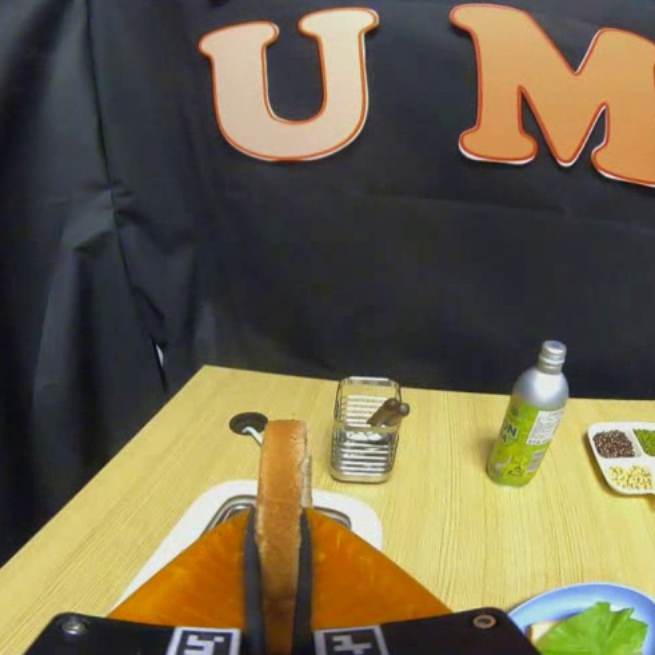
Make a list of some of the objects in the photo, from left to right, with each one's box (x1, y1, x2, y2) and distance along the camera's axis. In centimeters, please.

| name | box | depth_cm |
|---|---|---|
| white divided tray | [115, 480, 383, 607] | 24.7 |
| orange letter | [199, 8, 379, 161] | 67.7 |
| green bottle | [488, 340, 568, 487] | 38.5 |

